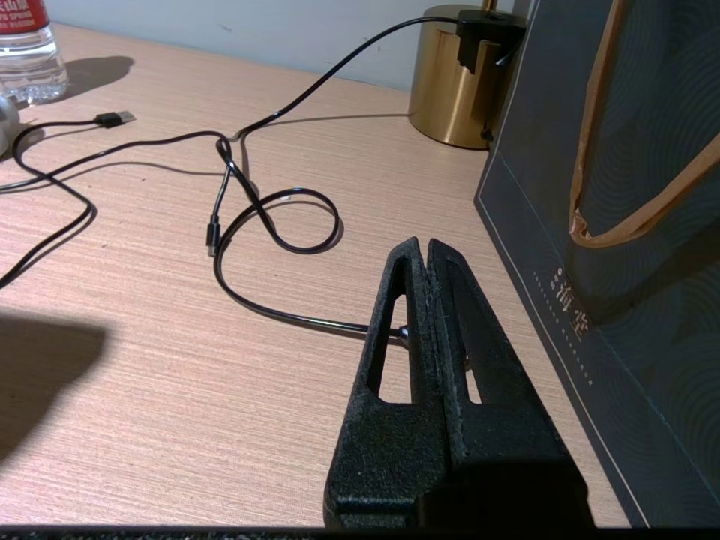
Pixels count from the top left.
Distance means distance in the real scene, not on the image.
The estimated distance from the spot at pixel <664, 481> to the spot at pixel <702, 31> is 197 mm.
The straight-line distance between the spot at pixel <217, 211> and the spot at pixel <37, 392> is 160 mm.
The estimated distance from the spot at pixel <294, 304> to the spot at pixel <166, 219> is 130 mm.
